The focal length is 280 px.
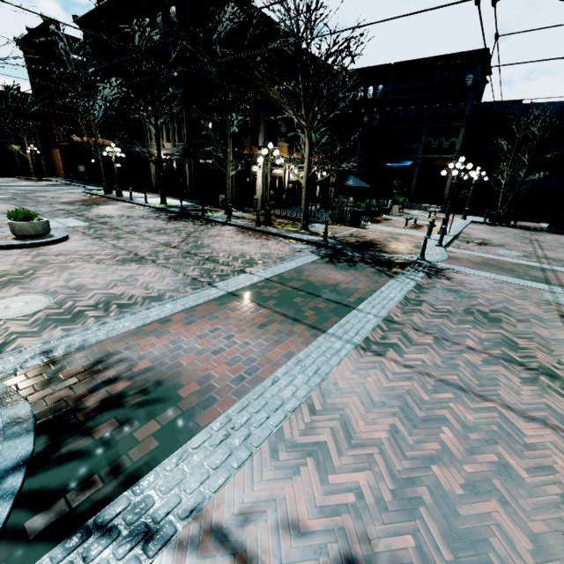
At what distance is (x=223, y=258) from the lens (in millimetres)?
8875

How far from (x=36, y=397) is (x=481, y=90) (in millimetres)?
37834

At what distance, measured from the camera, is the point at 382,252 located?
10.8 metres

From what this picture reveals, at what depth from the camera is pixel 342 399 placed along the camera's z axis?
141 inches

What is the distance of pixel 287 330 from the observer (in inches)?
200

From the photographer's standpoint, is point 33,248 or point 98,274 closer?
point 98,274

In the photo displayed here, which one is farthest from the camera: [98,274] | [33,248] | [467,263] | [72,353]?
[467,263]

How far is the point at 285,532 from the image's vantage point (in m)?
2.22

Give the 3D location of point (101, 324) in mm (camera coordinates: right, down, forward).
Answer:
(-3108, 737, 4863)

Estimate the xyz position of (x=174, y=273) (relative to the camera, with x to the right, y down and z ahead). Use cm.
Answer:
(-281, -22, 740)

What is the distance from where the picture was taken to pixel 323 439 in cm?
303

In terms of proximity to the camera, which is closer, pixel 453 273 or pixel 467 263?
pixel 453 273

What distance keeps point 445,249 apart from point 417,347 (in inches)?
348

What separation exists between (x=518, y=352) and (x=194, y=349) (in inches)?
216

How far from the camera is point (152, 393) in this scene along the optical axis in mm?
3479

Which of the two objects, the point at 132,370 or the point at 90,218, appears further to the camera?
the point at 90,218

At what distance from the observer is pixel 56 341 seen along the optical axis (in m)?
4.34

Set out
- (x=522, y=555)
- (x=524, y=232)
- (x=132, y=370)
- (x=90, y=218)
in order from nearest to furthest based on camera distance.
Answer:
1. (x=522, y=555)
2. (x=132, y=370)
3. (x=90, y=218)
4. (x=524, y=232)

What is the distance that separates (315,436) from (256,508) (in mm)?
920

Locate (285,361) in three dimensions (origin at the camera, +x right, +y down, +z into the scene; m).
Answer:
(0.05, 1.19, 4.22)

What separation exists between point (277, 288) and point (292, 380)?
10.6ft

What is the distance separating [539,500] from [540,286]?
308 inches

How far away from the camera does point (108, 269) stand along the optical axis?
740 centimetres
